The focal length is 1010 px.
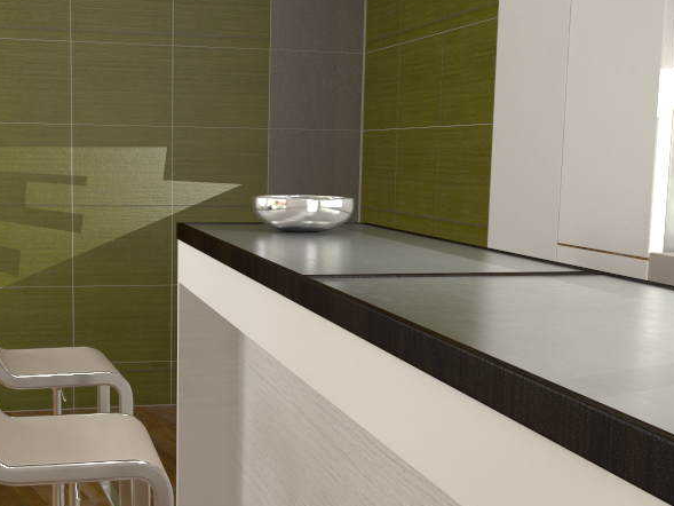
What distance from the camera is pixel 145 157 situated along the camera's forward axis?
528cm

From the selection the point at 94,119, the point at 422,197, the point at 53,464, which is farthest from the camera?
the point at 94,119

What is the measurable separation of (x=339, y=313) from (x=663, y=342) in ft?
1.78

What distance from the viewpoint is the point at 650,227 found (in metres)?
3.17

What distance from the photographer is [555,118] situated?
3.69 m

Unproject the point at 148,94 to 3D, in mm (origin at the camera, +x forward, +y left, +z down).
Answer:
(5252, 982, -824)

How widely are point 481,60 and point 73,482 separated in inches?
111

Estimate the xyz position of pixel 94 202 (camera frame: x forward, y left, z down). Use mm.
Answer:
(5218, 1262, -266)

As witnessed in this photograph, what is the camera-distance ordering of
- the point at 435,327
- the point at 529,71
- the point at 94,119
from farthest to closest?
the point at 94,119
the point at 529,71
the point at 435,327

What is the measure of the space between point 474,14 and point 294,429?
2.25m

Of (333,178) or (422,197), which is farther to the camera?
(333,178)

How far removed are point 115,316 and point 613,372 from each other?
442cm

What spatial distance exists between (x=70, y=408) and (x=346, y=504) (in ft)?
10.8

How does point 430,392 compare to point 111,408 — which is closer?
point 430,392

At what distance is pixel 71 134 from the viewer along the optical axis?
203 inches

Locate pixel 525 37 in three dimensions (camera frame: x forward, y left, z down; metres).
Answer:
(3.90, -0.70, -0.80)

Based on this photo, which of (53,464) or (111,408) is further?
(111,408)

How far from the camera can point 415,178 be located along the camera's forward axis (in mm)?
4911

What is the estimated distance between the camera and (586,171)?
3.51 metres

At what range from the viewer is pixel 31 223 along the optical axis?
5.13 metres

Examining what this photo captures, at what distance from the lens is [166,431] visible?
493 cm

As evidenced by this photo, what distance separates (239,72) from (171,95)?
15.3 inches

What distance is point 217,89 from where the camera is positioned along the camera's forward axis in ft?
17.6
